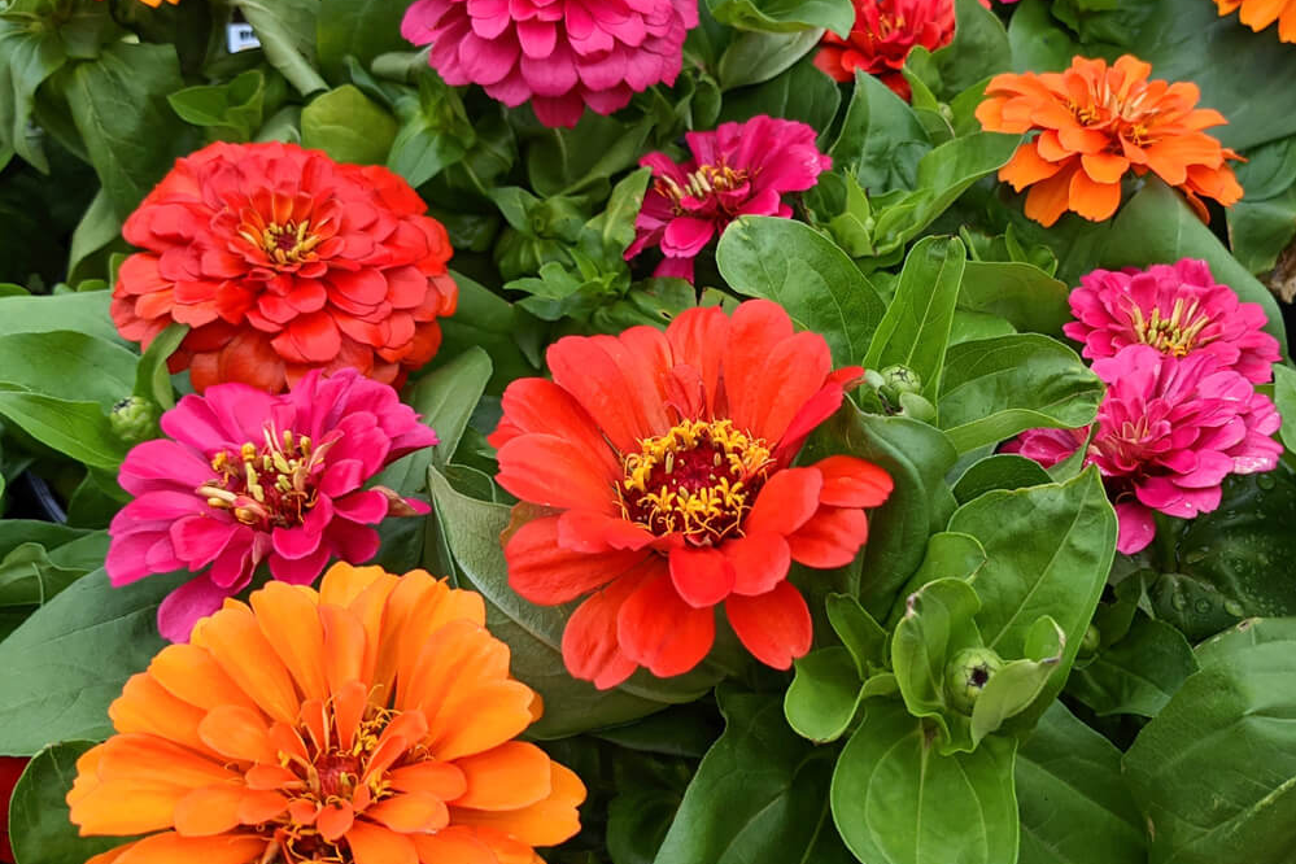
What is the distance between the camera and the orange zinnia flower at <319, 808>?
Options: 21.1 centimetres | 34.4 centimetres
34.4 centimetres
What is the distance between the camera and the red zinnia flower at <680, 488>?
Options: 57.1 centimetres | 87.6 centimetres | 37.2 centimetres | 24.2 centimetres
37.2 centimetres
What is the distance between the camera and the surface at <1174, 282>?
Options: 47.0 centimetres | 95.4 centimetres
47.0 centimetres
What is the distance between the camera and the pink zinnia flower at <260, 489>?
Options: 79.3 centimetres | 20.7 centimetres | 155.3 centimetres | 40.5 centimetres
40.5 centimetres
